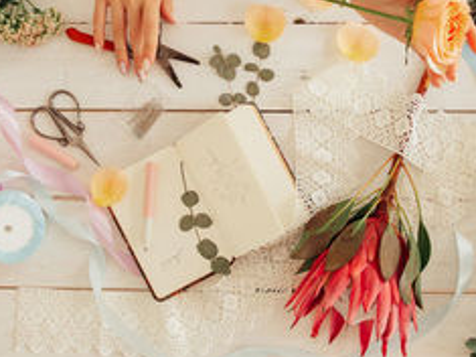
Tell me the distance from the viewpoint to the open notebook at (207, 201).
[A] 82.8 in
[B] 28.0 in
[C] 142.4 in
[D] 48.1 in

D

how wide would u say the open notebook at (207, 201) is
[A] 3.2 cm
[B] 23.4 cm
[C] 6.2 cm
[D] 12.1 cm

B

